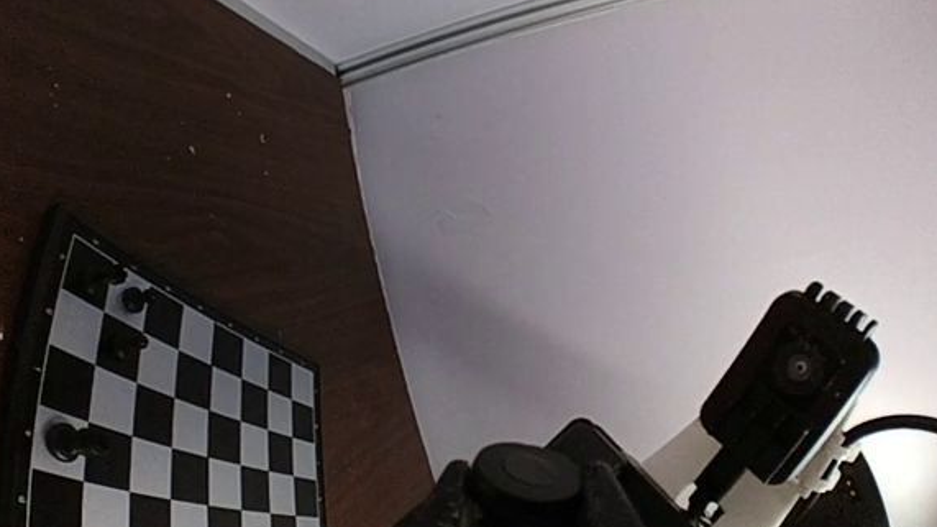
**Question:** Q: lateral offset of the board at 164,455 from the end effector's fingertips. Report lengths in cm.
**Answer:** 21 left

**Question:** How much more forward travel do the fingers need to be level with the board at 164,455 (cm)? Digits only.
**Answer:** 10

